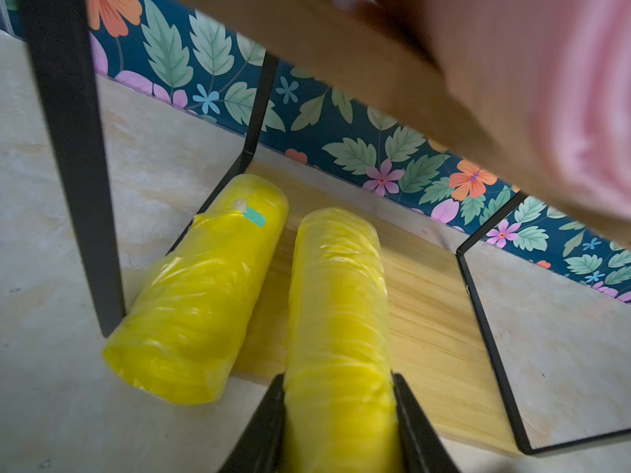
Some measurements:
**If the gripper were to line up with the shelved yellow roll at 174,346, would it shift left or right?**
It's left for the shelved yellow roll at 174,346.

